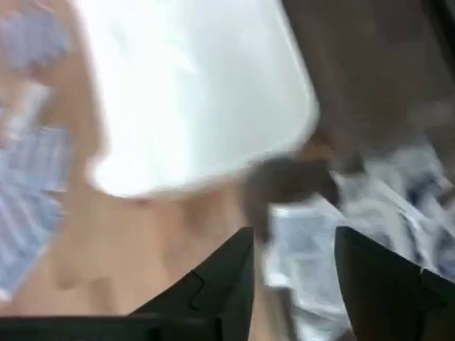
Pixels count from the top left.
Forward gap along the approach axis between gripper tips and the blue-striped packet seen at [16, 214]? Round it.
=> Approximately 6 inches.
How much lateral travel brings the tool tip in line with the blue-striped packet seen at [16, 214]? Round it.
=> 9 inches left.
